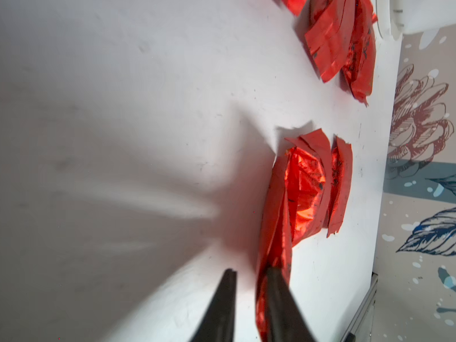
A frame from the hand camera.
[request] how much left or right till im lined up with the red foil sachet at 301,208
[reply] Right 34 mm.
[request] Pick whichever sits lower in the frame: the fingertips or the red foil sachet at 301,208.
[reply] The fingertips.
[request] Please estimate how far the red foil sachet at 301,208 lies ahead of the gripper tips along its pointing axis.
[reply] 48 mm.
